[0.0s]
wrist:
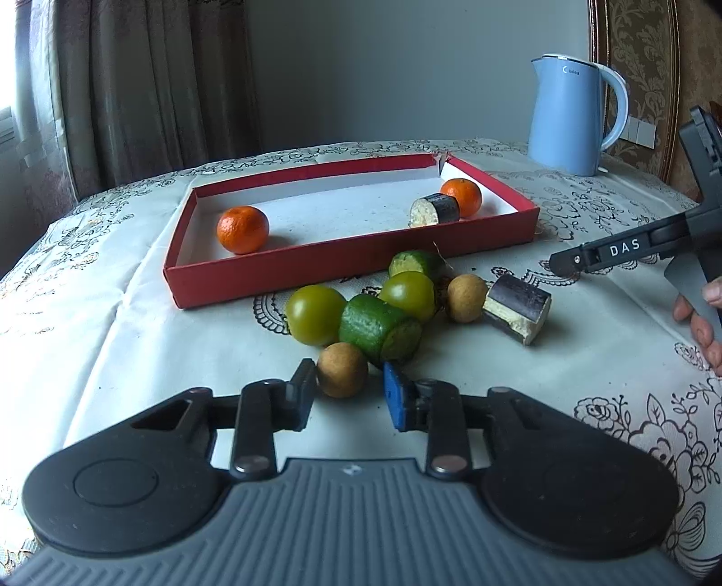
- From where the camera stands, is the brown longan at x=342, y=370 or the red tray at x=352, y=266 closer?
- the brown longan
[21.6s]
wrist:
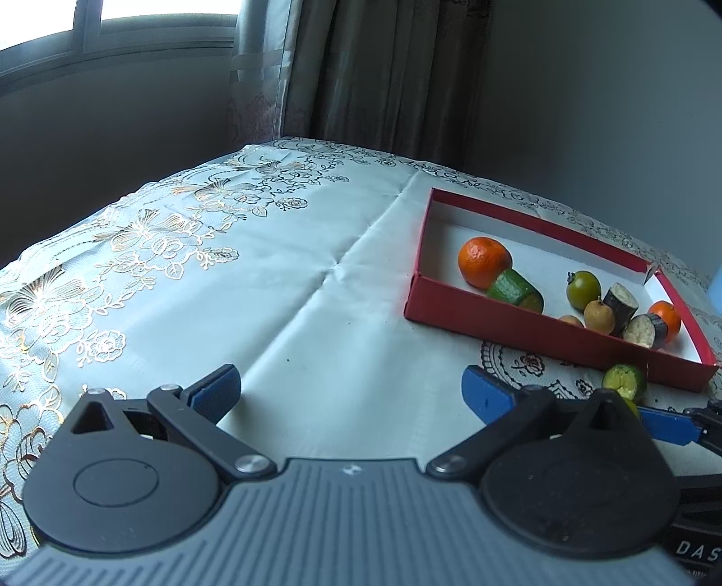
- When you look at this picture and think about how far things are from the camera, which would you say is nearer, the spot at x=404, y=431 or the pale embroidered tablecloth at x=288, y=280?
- the spot at x=404, y=431
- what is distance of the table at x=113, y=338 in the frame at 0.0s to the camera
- approx. 195 mm
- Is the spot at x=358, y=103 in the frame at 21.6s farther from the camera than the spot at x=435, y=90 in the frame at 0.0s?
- nope
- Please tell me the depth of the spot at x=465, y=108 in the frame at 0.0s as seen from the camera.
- approx. 1023 mm
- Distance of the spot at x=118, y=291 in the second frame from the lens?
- approx. 197 mm
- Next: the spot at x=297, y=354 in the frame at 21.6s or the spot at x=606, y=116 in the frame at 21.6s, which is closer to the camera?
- the spot at x=297, y=354 in the frame at 21.6s
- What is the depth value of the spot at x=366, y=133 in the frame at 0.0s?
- approx. 1156 mm
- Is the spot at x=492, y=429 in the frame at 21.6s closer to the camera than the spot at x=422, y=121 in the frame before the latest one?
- yep
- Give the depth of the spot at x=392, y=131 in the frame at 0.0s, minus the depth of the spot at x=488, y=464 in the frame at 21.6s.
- 1075 mm
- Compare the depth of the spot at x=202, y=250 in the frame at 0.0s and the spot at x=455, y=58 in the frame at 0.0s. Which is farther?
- the spot at x=455, y=58 in the frame at 0.0s
